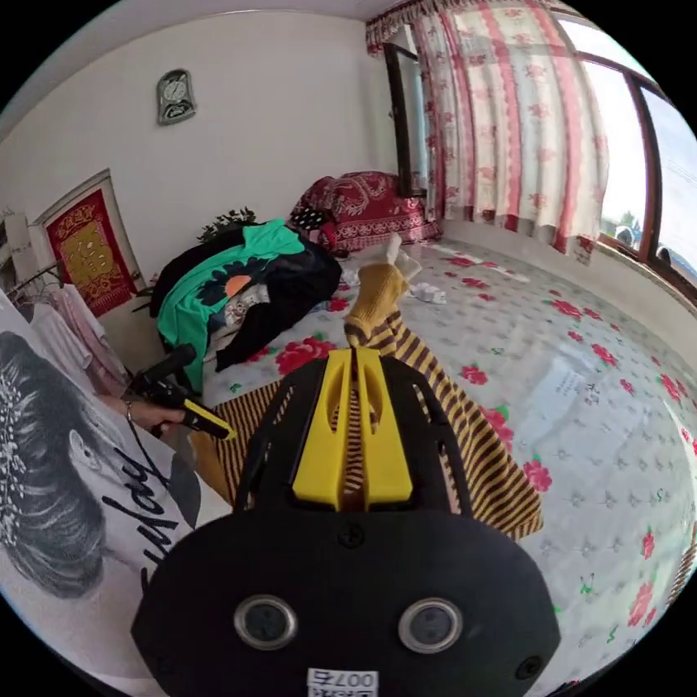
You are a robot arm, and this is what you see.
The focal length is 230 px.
camera to the spot at column 381, row 457 distance pls
Report lengths in centimeters. Answer in JSON. -> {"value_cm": 6.6}
camera to the spot at column 347, row 239 distance pls
Report lengths in centimeters. Answer in JSON. -> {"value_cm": 156.0}
camera to the spot at column 251, row 259 distance pls
Report lengths in centimeters. Answer in JSON. -> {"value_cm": 72.0}
camera to the spot at column 226, row 324 distance pls
Report lengths in centimeters. Answer in JSON. -> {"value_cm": 75.6}
